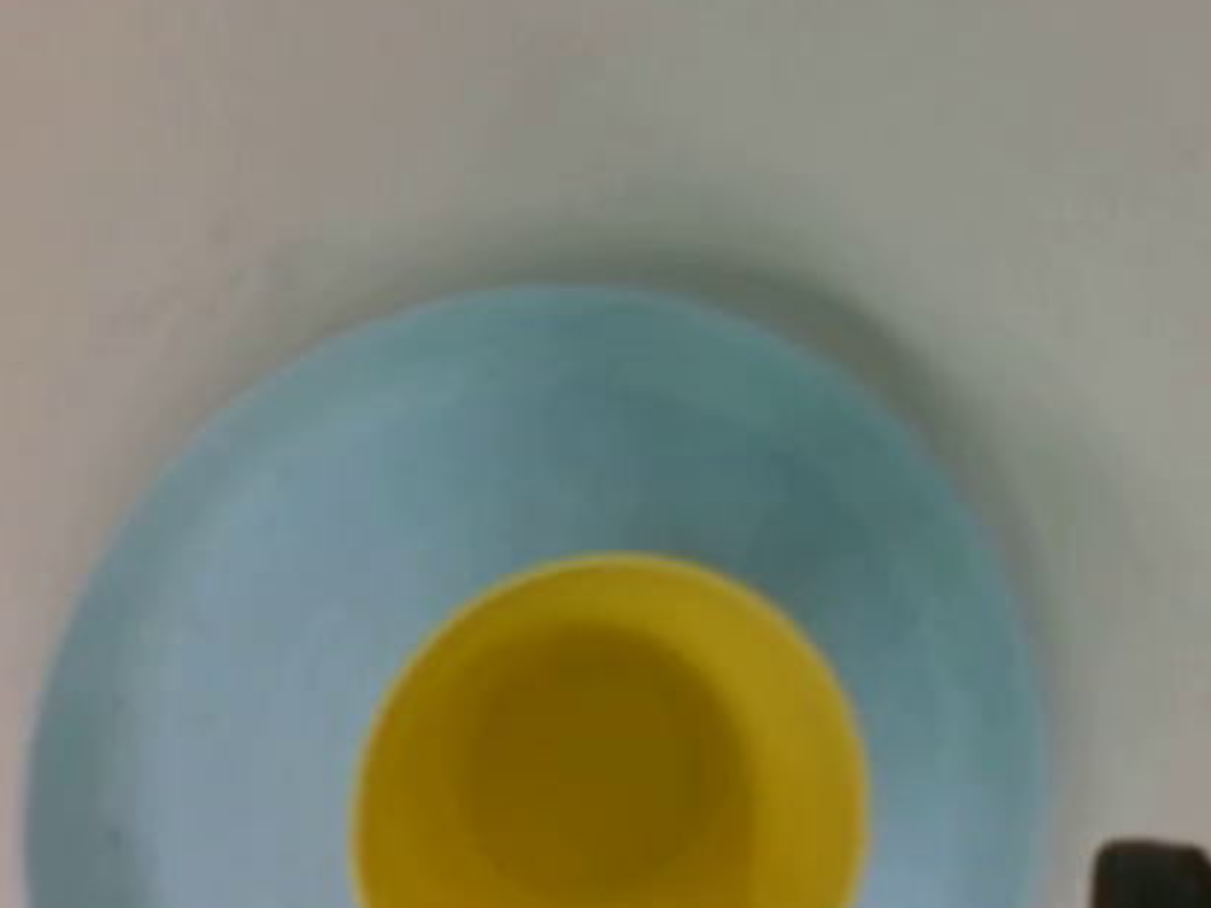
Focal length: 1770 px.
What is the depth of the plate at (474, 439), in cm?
33.8
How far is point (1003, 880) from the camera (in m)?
0.351
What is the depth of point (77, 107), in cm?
34.1
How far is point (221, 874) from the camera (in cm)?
33.8
